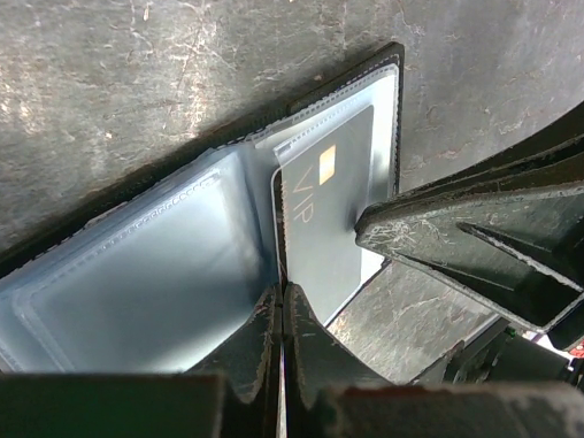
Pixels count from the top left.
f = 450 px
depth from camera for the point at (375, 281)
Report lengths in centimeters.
In this image, the depth of the point at (375, 281) is roughly 22.2 cm.
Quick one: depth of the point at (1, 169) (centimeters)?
The distance from the camera to the point at (1, 169) is 8.8 cm.
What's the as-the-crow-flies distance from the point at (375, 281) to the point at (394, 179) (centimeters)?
The estimated distance from the point at (394, 179) to the point at (375, 281) is 5.5 cm.
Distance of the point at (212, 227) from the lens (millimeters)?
The distance from the camera to the point at (212, 227) is 125 mm.
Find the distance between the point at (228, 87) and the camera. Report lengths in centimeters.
From the lens, the point at (228, 87) is about 12.1 cm away.
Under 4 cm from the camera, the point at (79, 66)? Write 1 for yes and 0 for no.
0
